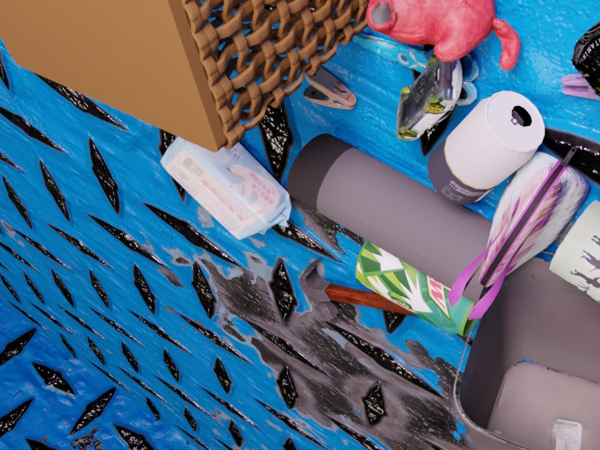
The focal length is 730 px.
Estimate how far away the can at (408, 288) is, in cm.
83.8
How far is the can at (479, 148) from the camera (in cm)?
64.9
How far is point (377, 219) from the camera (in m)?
0.740
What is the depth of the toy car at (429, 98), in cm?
65.1
